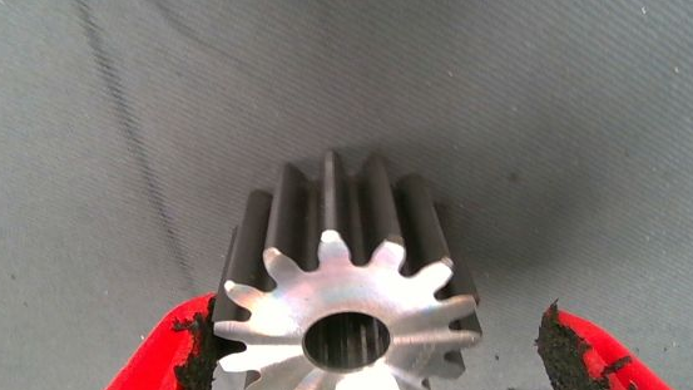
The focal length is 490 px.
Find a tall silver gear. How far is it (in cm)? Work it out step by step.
Location: (346, 304)
Opposite edges: (221, 346), (446, 240)
Size in the image = sqrt((446 - 221)^2 + (346 - 240)^2) = 249 px
Real size: about 4.5 cm
Distance from the camera = focal length * real size / size in the image = 490 * 4.5 / 249 = 8.9 cm
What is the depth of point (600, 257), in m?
0.121
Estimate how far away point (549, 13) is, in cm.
8.7
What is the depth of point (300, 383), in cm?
9.1
